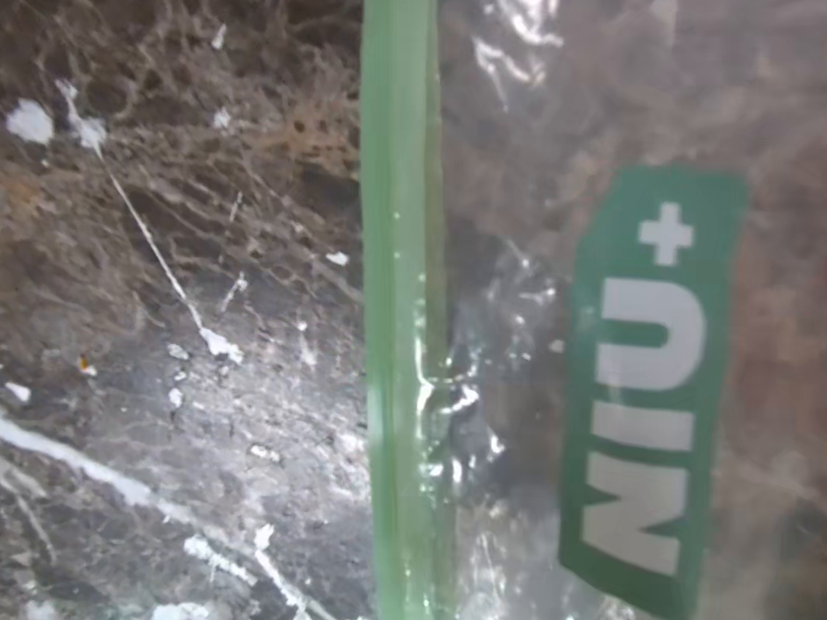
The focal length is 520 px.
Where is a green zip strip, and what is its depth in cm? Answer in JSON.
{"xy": [397, 557], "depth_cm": 13.0}
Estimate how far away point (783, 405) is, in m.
0.117
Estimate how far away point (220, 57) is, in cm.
10.4
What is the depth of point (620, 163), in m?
0.105
